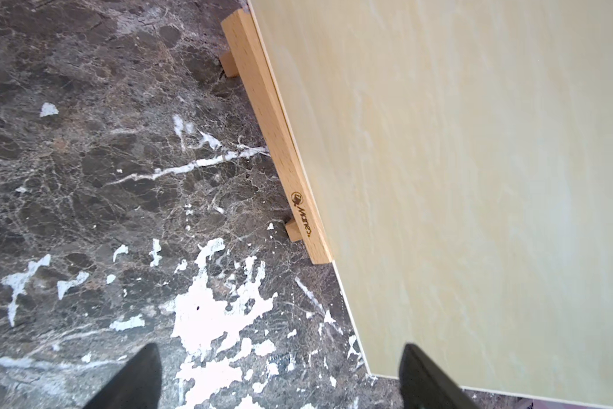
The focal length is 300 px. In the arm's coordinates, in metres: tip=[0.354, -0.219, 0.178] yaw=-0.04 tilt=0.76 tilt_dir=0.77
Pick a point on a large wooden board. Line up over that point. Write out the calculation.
Large wooden board: pixel (494, 64)
Going straight down, the gripper lands at: (163, 268)
Error right in the image ≈ 0.123 m
Error up in the image ≈ 0.114 m
Image right, in the arm's axes = (cos(yaw), sin(yaw)) = (cos(-0.04), sin(-0.04)) = (0.999, -0.040)
Image up, in the arm's axes = (-sin(yaw), cos(yaw)) = (0.040, 0.999)
Move = error right · image right + error up · image up = 0.123 · (0.999, -0.040) + 0.114 · (0.040, 0.999) = (0.127, 0.109) m
New position = tip + move = (0.354, -0.219) + (0.127, 0.109) = (0.481, -0.110) m
Length of the move = √(0.127² + 0.109²) = 0.167 m
Lined up to begin with (within 0.02 m)? 0.167 ≥ 0.02, so no
